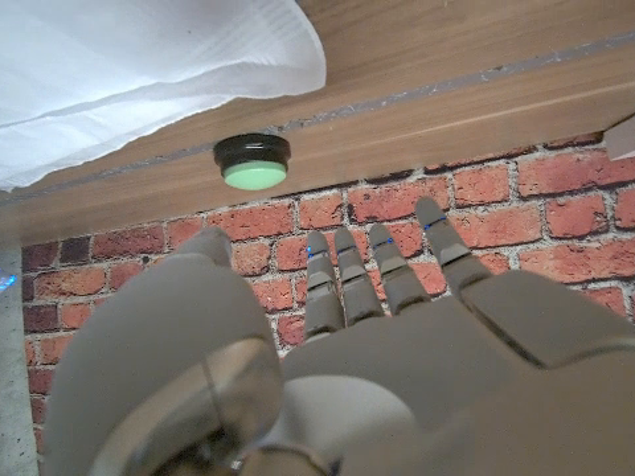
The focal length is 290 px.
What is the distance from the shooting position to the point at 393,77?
0.791 ft

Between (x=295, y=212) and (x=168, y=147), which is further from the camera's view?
(x=295, y=212)

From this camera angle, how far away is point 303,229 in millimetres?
575

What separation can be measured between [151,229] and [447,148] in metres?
0.606

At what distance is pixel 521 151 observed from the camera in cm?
49.7

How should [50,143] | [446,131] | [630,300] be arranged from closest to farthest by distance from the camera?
1. [50,143]
2. [446,131]
3. [630,300]

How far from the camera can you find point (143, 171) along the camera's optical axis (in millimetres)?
363

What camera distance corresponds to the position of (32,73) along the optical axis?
0.604 feet

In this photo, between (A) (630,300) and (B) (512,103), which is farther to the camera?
(A) (630,300)

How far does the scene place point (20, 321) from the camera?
790mm

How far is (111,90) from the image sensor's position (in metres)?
0.208

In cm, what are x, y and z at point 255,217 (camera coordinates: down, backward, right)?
(-3.7, -59.8, -12.5)

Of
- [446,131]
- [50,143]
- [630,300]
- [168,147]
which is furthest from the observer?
[630,300]

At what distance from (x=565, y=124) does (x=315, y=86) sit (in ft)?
1.281

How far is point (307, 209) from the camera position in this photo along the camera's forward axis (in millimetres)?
574

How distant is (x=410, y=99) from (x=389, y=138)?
0.284 ft

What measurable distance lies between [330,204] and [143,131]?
13.84 inches

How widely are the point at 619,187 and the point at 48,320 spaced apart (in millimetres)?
1172

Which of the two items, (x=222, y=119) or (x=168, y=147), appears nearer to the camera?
(x=222, y=119)

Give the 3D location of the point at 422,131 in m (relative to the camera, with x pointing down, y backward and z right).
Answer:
(-0.118, -0.359, 0.128)

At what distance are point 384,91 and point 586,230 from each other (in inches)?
17.68

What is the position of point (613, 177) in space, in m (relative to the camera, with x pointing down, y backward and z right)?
(-0.088, -0.471, 0.475)

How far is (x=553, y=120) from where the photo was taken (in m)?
0.389
